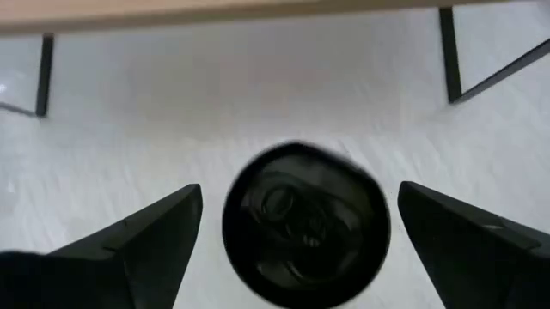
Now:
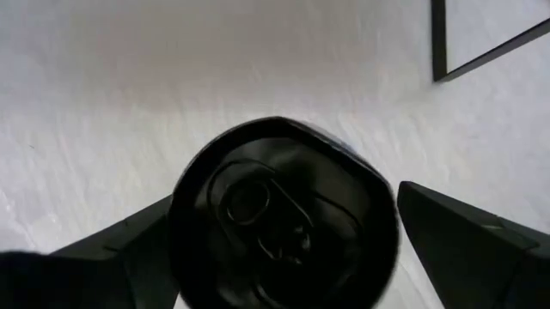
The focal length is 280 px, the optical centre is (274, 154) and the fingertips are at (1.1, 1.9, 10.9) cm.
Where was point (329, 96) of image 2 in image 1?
[356, 121]
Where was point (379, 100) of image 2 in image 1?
[401, 123]
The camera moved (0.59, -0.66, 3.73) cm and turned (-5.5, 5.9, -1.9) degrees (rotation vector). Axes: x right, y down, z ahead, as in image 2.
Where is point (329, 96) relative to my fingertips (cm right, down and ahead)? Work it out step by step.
In image 1: (356, 121)
Lens distortion: small
Without the rotation = (356, 121) rotated by (5.5, -5.9, 1.9) degrees = (328, 97)
Shift in x = 328 - 329 = -1 px, too small to triangulate
Depth by eye ≈ 22.7 cm
Right of the camera = (x - centre x) × depth / focal length = (329 - 274) × 22.7 / 280 = 4.5 cm
Down from the camera = (y - centre y) × depth / focal length = (96 - 154) × 22.7 / 280 = -4.7 cm
Offset = (right, down, depth) - fingertips = (4.5, -4.7, 22.7) - (1.1, 1.9, 10.9) = (3.4, -6.6, 11.8) cm
Between the fingers? no
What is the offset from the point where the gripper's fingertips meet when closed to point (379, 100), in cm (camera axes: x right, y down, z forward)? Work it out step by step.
In image 1: (401, 123)
Lens distortion: small
Without the rotation = (401, 123) rotated by (5.5, -5.9, 1.9) degrees = (371, 101)
Shift in x = 371 - 379 = -8 px, too small to triangulate
Depth by eye ≈ 22.6 cm
Right of the camera = (x - centre x) × depth / focal length = (379 - 274) × 22.6 / 280 = 8.5 cm
Down from the camera = (y - centre y) × depth / focal length = (100 - 154) × 22.6 / 280 = -4.4 cm
Offset = (right, down, depth) - fingertips = (8.5, -4.4, 22.6) - (1.1, 1.9, 10.9) = (7.4, -6.3, 11.7) cm
Between the fingers? no
